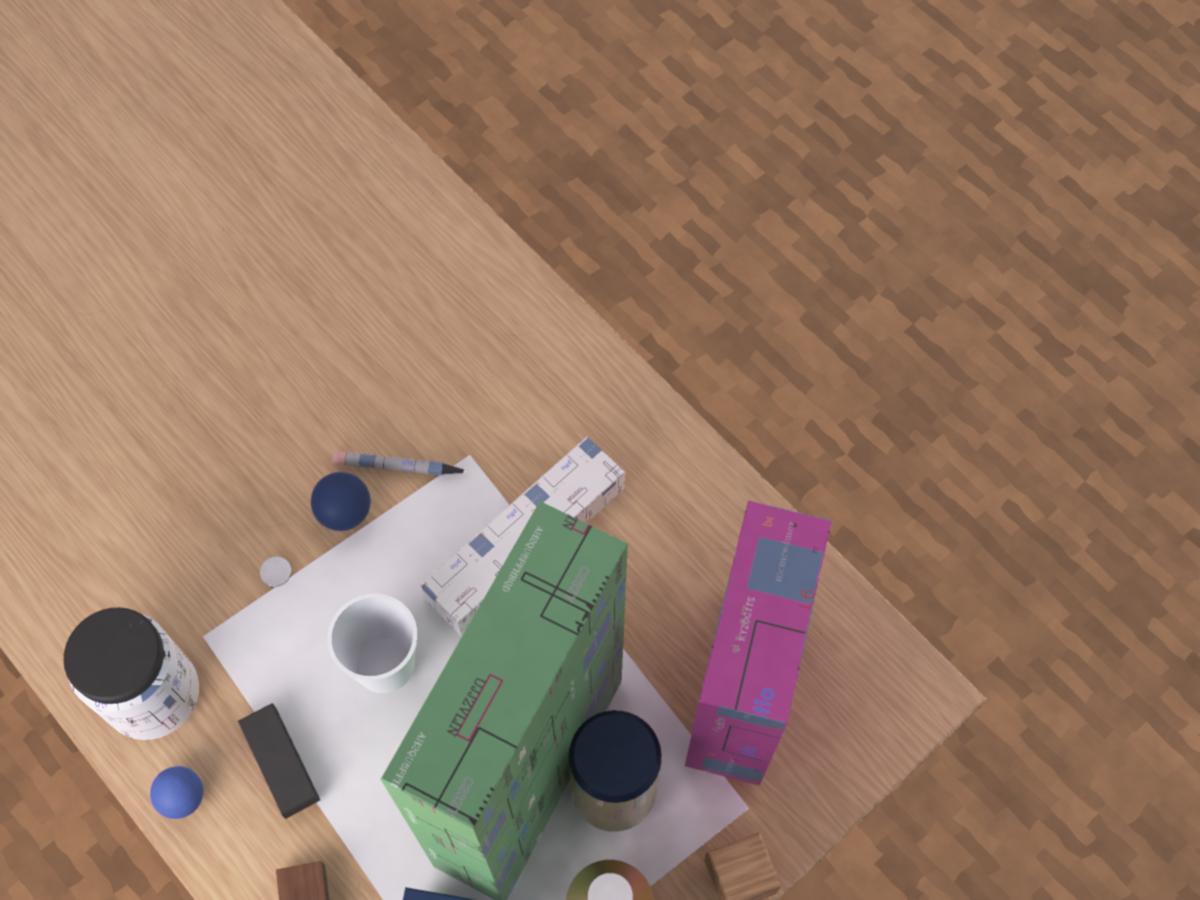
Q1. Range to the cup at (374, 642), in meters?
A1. It's roughly 1.29 metres from the lens.

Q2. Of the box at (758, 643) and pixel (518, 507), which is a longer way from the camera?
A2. It's pixel (518, 507).

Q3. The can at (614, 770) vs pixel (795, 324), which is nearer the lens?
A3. The can at (614, 770) sits closer.

